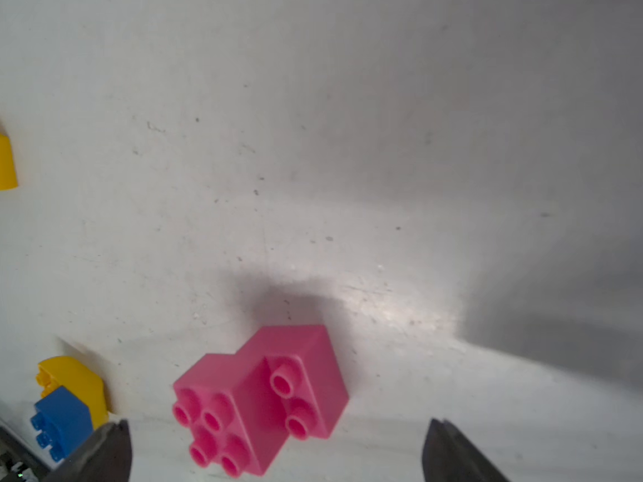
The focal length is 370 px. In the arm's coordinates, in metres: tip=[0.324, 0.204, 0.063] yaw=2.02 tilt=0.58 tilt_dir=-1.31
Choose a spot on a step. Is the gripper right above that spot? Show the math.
Step: at (260, 396)
Where the gripper would land: (353, 339)
Error right in the image ≈ -0.021 m
Error up in the image ≈ -0.014 m
Image right, in the arm's axes = (cos(yaw), sin(yaw)) = (cos(2.02), sin(2.02)) = (-0.434, 0.901)
Image up, in the arm's axes = (-sin(yaw), cos(yaw)) = (-0.901, -0.434)
Move = error right × image right + error up × image up = -0.021 × (-0.434, 0.901) + (-0.014) × (-0.901, -0.434) = (0.022, -0.013) m
Target = tip + move = (0.324, 0.204) + (0.022, -0.013) = (0.346, 0.191) m
Distance to move = √(0.022² + (-0.013)²) = 0.026 m
Lined up (within 0.02 m)? 0.026 ≥ 0.02, so no
